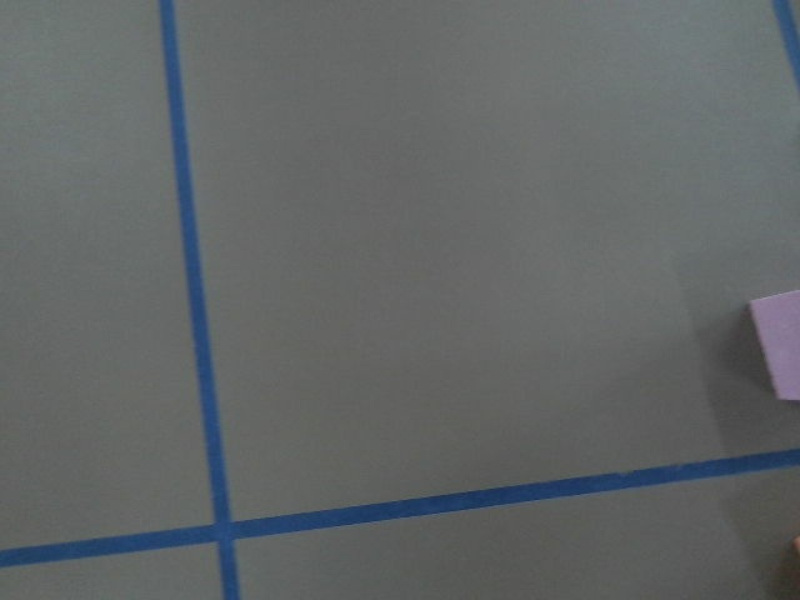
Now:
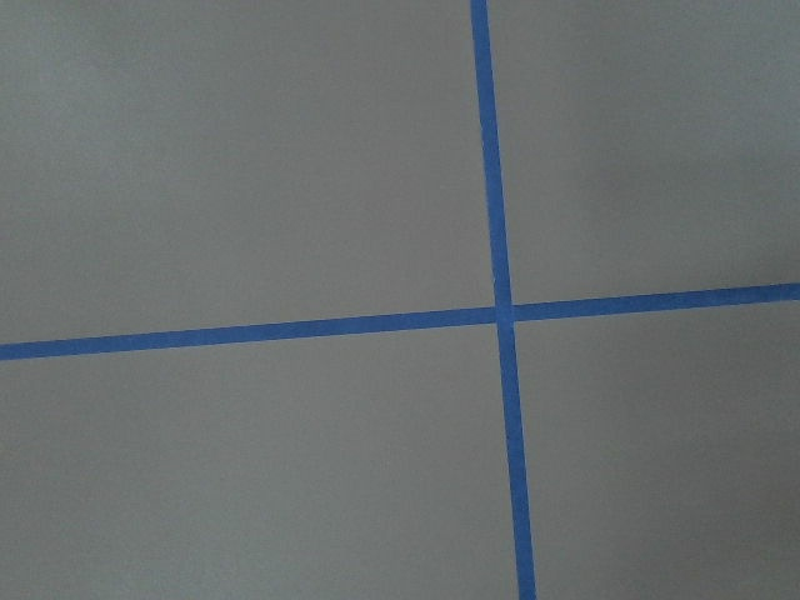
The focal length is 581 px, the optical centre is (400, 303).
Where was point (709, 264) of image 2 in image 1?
[409, 479]
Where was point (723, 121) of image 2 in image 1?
[418, 334]
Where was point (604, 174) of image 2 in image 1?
[304, 391]
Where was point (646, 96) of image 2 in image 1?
[344, 312]
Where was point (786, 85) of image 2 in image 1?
[478, 296]
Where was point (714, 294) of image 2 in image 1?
[416, 509]
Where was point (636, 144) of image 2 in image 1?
[336, 359]
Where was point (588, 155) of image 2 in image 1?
[288, 373]
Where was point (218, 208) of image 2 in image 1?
out of view
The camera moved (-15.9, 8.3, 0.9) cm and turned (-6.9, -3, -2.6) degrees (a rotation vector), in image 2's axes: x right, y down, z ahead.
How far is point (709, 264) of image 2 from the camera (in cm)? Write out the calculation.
Match in image 1: (409, 479)
Lens distortion: small
Without the rotation = (409, 479) rotated by (6.9, 3, 2.6) degrees = (433, 406)
Parallax in x = 433 - 709 = -276 px
Pixels from centre = 433 - 400 = 33 px
Depth = (focal length * move right - pixels from centre * move ahead) / parallax = (581 * (-15.9) - 33 * 0.9) / (-276) = (-9237.9 - 29.7) / (-276) = -9267.6 / (-276) = 33.6 cm
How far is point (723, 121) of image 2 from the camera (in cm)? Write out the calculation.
Match in image 1: (418, 334)
Lens distortion: small
Without the rotation = (418, 334) rotated by (6.9, 3, 2.6) degrees = (449, 265)
Parallax in x = 449 - 723 = -274 px
Pixels from centre = 449 - 400 = 49 px
Depth = (focal length * move right - pixels from centre * move ahead) / parallax = (581 * (-15.9) - 49 * 0.9) / (-274) = (-9237.9 - 44.1) / (-274) = -9282 / (-274) = 33.9 cm
